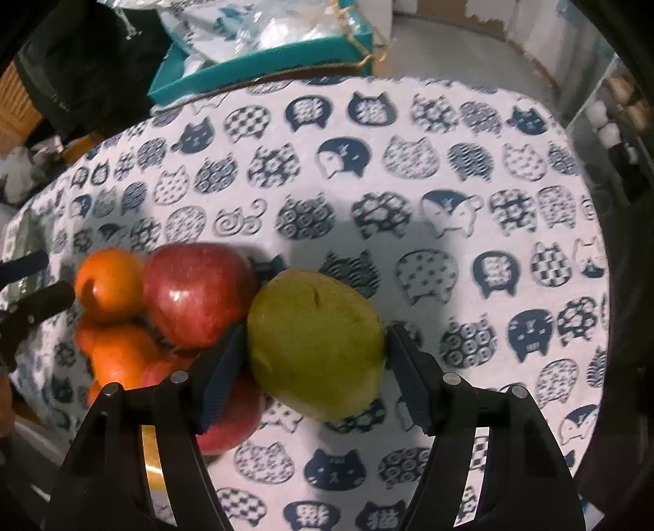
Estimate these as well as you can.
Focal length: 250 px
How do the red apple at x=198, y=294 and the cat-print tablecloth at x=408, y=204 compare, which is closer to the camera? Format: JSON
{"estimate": "red apple"}
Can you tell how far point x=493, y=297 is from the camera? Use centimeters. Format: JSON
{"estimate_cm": 13.8}
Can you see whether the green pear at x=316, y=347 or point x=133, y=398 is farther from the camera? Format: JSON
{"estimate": "green pear at x=316, y=347"}
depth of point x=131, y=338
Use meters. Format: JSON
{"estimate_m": 0.134}
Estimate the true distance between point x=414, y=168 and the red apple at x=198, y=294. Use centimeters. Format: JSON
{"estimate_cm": 16.3}
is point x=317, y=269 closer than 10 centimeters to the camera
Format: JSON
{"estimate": false}
